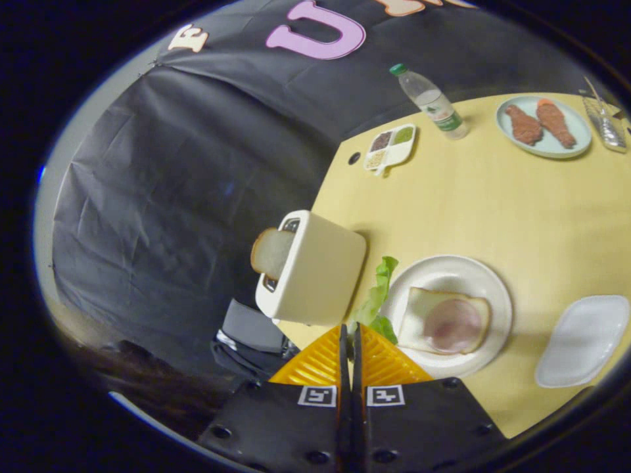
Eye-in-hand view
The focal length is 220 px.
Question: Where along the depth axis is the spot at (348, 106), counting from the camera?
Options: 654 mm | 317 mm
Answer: 654 mm

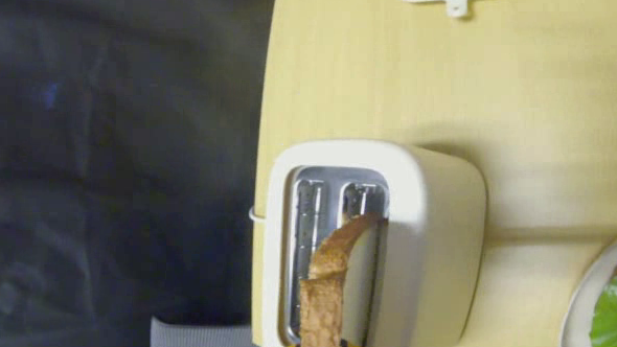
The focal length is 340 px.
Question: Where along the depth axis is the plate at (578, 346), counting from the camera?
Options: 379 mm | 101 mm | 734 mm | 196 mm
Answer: 196 mm

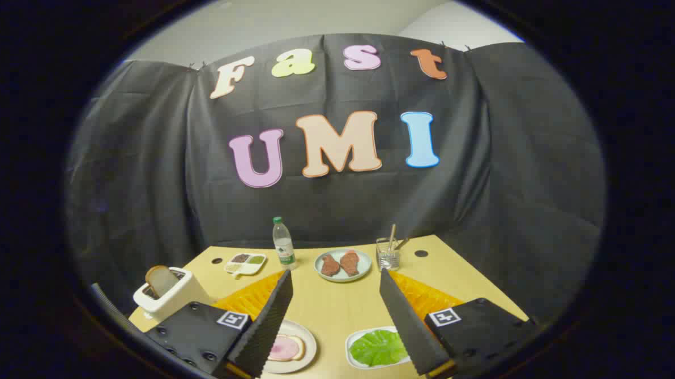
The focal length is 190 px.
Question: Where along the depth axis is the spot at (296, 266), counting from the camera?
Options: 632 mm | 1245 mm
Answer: 632 mm

